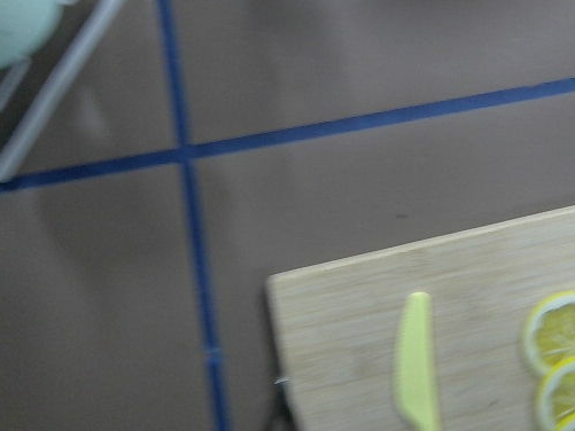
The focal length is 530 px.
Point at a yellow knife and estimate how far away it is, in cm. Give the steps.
Pixel: (416, 388)
Edges: (395, 364), (433, 361)
Apparent size = √((433 - 395)² + (364 - 361)²) = 38 px
True size ≈ 2.4 cm
Distance from the camera = focal length · true size / apparent size = 530 · 2.4 / 38 = 33.5 cm
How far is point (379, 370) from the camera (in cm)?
32.4
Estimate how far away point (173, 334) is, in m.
0.339
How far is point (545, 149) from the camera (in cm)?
35.2
